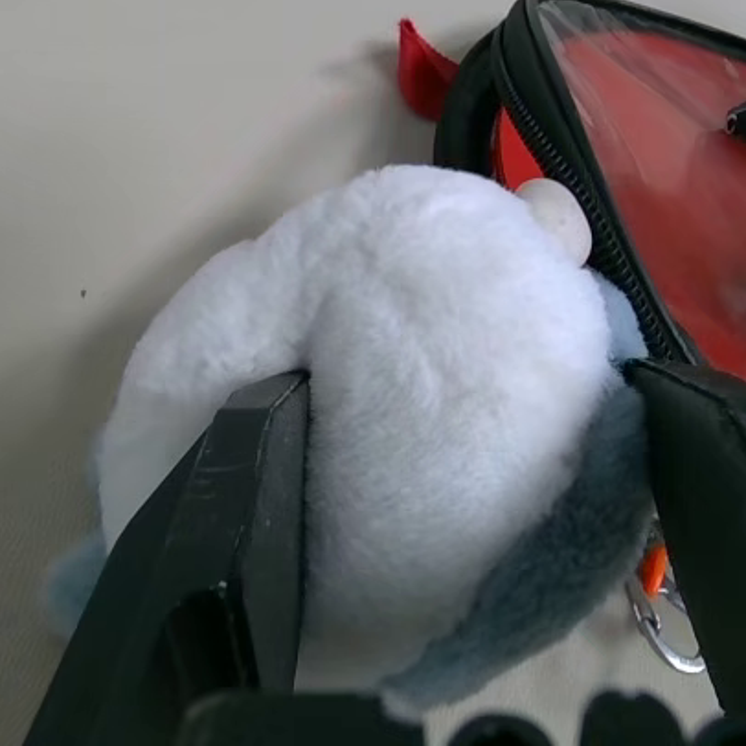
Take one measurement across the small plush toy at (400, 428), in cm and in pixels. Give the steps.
Actual size ≈ 7.4 cm
Edges: (129, 359), (647, 491)
Size in the image = √((647 - 129)² + (491 - 359)²) = 535 px
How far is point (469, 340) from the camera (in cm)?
9.0
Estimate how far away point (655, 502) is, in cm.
9.2
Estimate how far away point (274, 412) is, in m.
0.08
